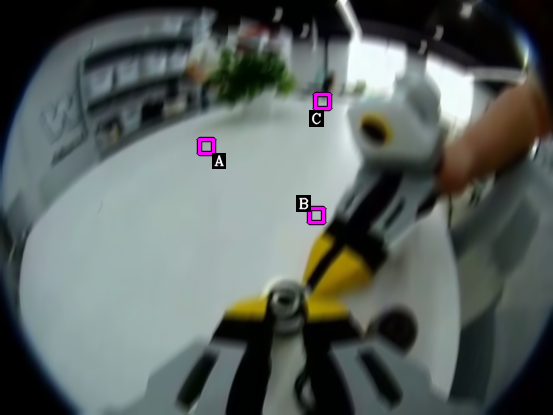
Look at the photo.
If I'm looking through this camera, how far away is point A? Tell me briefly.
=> 43.0cm from the camera.
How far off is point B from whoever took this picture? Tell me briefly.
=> Looks like 21.9cm.
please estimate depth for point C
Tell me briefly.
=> 118.8cm, roughly.
